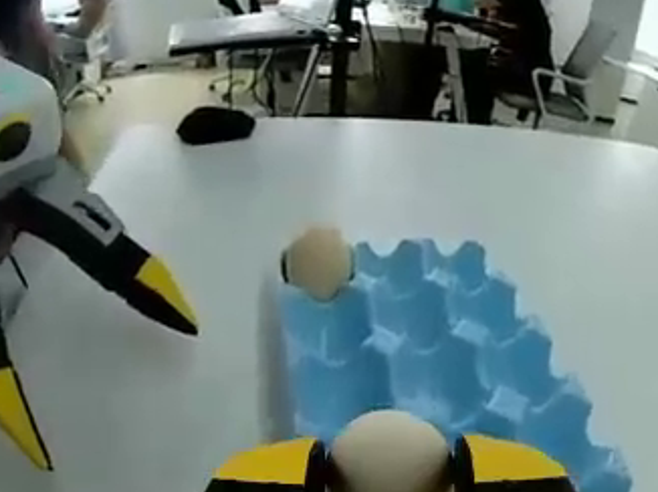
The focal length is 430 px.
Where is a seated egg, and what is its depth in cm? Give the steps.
Position in the image: (319, 261)
Endpoints: (316, 226), (316, 299)
Size in the image = 299 - 226 = 73 px
Real size ≈ 4.4 cm
Depth = focal length × real size / size in the image = 430 × 4.4 / 73 = 25.9 cm
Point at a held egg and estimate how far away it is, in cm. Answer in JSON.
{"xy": [388, 472], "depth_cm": 10.0}
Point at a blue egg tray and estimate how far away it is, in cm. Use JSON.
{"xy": [443, 347], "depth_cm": 21.4}
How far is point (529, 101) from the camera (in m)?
2.032
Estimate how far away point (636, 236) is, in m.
0.416
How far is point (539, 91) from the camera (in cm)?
195.5
